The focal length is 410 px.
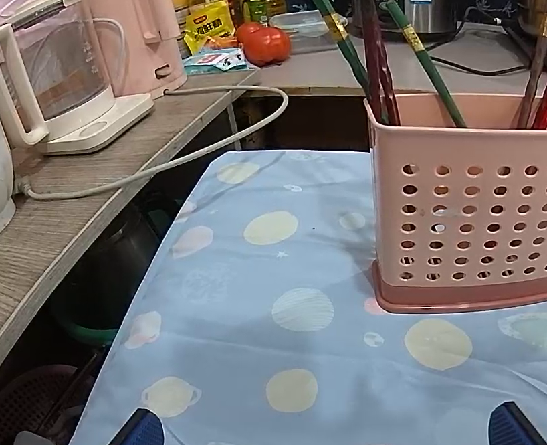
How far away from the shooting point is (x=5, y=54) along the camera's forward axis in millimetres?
411

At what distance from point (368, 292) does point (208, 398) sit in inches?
5.70

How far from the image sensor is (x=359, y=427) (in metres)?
0.223

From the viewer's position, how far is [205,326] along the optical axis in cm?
31.3

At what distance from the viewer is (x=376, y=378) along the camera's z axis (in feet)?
0.813

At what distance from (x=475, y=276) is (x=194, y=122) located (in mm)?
378

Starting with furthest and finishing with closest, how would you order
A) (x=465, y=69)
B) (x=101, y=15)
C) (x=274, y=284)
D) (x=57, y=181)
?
(x=465, y=69) → (x=101, y=15) → (x=57, y=181) → (x=274, y=284)

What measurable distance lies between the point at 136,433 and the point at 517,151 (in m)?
0.226

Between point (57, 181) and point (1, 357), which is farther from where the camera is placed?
point (57, 181)

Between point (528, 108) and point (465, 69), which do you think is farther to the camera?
point (465, 69)

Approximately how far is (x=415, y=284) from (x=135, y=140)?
1.245ft

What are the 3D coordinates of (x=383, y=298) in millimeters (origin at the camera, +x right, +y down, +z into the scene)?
(83, 57, 298)

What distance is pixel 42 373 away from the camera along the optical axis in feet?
1.758

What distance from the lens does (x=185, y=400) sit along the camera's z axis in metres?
0.261

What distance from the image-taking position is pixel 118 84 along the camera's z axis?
58.9 centimetres

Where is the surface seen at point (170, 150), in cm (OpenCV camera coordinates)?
(-11.9, -8.5, 46.2)

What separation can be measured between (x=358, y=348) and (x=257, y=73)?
518mm

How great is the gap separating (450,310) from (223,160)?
34.2 cm

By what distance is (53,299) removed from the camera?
604 mm

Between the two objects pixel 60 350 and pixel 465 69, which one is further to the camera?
pixel 465 69

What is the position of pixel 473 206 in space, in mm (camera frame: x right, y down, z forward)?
(122, -13, 232)

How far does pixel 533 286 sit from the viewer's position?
0.263 meters

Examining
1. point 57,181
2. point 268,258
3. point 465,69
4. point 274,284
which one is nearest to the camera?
point 274,284
